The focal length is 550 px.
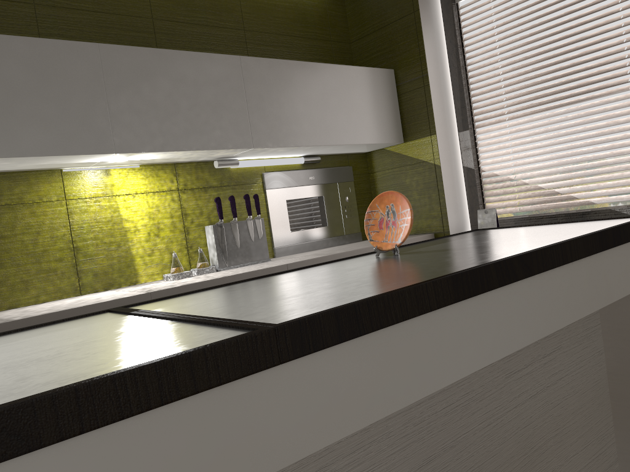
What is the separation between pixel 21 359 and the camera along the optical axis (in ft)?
2.67

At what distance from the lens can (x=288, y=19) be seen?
3.14m

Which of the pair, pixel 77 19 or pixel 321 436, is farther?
pixel 77 19

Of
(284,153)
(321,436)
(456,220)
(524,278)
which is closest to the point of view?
(321,436)

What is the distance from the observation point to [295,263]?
248 cm

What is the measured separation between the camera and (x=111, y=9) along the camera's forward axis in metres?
2.49

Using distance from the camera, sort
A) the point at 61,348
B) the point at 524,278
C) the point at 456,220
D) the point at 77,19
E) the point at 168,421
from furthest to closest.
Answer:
1. the point at 456,220
2. the point at 77,19
3. the point at 524,278
4. the point at 61,348
5. the point at 168,421

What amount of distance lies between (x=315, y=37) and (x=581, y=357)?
7.71ft

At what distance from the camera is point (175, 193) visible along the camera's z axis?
2633 millimetres

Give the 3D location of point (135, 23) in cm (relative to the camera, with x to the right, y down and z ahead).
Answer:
(-84, -100, 256)

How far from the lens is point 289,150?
2785 mm

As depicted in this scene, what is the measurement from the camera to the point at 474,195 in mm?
3084

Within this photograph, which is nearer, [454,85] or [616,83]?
[616,83]

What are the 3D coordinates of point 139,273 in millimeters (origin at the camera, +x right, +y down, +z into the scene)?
(-803, 173, 2495)

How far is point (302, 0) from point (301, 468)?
2855 millimetres

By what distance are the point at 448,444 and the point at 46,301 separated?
1.72 meters

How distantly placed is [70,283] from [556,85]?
2.44 m

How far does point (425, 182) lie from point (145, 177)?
1.55 m

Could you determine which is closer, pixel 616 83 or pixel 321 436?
pixel 321 436

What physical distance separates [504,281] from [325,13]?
266 centimetres

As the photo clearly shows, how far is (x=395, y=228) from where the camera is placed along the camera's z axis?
163 centimetres

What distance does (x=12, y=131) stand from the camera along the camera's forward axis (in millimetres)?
1904

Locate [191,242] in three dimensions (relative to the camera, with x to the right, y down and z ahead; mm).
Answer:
(-603, 32, 2668)
